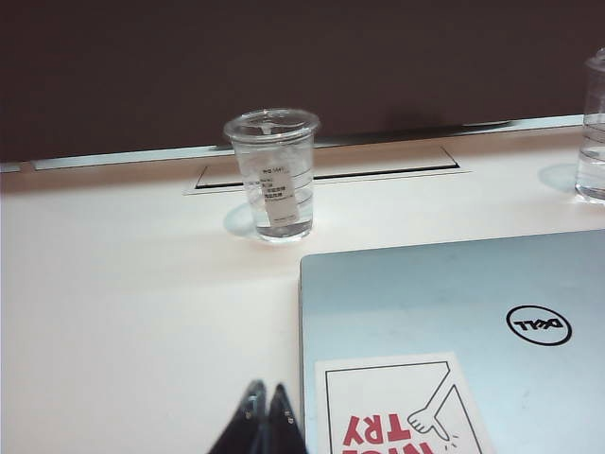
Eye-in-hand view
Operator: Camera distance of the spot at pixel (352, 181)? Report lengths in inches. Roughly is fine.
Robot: About 23 in
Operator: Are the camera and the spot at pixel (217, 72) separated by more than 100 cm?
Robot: No
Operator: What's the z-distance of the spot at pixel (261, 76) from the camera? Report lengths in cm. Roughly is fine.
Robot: About 66 cm
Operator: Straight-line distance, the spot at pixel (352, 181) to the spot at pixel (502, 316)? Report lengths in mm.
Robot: About 323 mm
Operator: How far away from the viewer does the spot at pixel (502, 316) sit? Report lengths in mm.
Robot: About 305 mm
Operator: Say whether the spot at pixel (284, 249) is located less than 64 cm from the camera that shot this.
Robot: Yes
